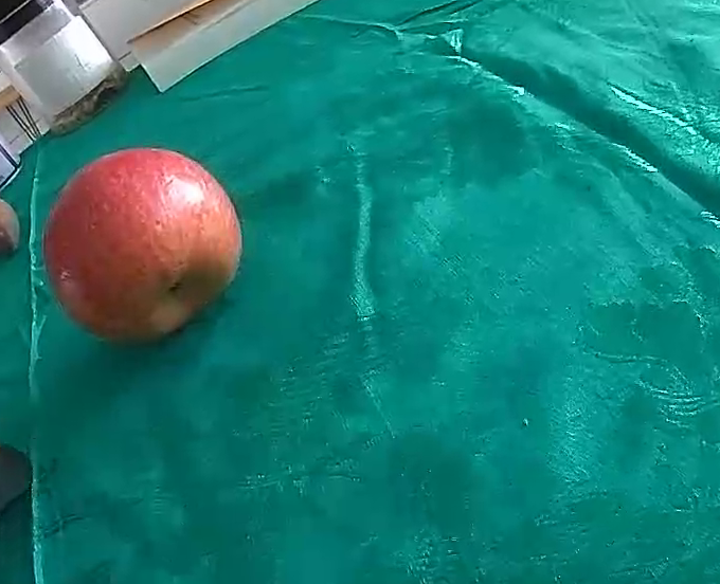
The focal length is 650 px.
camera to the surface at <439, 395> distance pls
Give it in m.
0.164 metres
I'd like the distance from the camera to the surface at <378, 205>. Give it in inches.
9.1 inches
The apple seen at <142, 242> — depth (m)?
0.192 metres
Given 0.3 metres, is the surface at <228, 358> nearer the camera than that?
yes
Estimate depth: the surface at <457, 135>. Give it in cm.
24.7 centimetres
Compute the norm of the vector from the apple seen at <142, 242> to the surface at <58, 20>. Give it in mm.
381 millimetres
